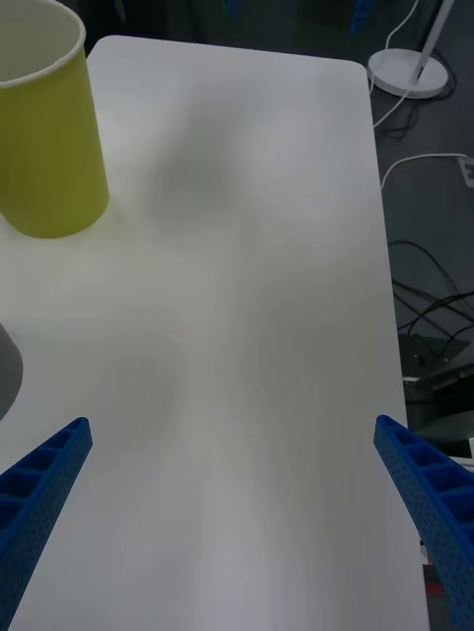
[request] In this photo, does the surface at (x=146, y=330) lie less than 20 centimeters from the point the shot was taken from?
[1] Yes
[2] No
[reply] 2
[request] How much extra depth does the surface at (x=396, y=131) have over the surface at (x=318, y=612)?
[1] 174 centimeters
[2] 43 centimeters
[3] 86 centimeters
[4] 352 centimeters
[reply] 1
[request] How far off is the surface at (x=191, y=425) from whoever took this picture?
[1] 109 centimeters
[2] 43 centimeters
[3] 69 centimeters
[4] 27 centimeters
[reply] 2
